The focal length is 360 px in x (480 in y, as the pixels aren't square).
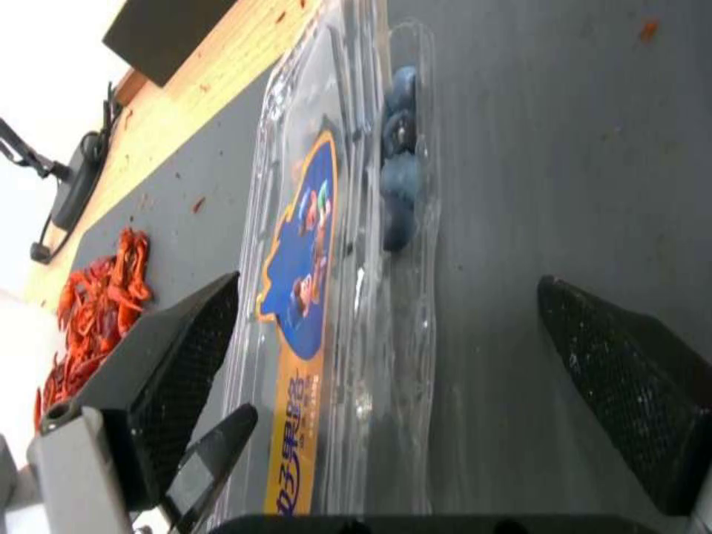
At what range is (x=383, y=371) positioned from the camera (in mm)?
153

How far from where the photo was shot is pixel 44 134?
783 mm

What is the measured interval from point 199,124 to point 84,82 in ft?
1.530

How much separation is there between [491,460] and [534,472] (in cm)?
1.3

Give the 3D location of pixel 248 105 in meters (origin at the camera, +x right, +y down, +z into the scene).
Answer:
(-0.098, -0.108, 0.316)

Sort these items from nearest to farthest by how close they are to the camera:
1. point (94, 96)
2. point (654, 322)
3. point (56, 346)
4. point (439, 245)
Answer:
1. point (654, 322)
2. point (439, 245)
3. point (56, 346)
4. point (94, 96)

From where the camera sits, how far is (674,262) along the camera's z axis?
0.344ft

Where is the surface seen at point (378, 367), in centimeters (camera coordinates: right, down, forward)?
(0.9, 3.2, 15.5)

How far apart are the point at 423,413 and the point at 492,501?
33mm

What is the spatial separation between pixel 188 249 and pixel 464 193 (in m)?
0.244

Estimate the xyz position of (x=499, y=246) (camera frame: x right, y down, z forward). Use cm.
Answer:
(5.5, -0.6, 13.9)

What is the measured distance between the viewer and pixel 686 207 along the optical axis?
107 mm

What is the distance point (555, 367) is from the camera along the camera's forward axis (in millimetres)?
117

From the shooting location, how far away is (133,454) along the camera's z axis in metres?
0.068

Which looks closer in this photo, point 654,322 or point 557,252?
point 654,322

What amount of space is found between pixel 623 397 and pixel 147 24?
0.551 metres

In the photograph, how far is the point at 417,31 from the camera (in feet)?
0.668

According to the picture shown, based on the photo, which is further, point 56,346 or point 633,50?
point 56,346

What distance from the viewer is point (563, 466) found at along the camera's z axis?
4.25 inches

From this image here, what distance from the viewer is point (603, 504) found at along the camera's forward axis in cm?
10.0

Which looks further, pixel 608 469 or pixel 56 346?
pixel 56 346

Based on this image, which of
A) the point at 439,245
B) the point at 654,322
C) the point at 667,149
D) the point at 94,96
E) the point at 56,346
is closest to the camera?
the point at 654,322

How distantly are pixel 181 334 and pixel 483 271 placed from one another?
107mm
